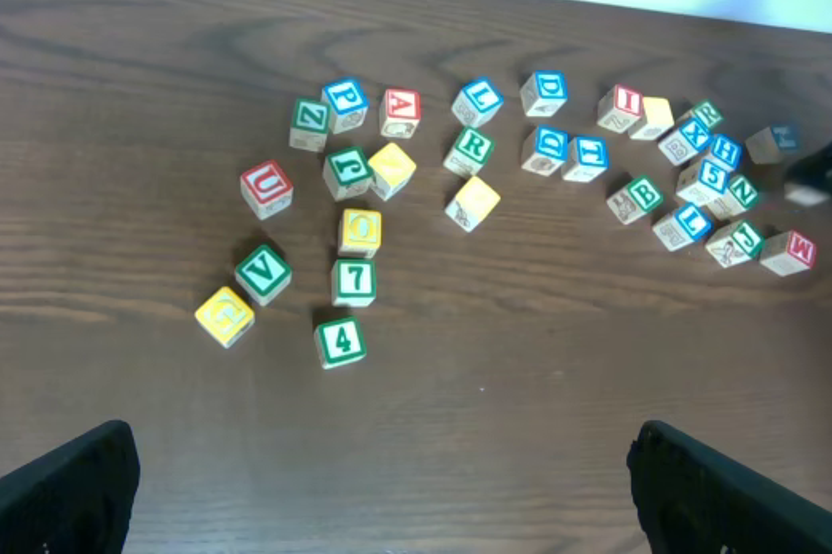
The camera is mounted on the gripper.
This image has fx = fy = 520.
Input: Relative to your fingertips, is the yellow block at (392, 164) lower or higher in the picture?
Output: higher
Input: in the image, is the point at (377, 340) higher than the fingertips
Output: yes
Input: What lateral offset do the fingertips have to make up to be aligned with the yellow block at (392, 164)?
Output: right by 10 mm
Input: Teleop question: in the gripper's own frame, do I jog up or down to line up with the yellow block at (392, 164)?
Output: down
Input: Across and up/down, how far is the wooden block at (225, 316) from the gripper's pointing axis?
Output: left by 108 mm, down by 118 mm
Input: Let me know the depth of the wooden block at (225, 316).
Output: 363 mm
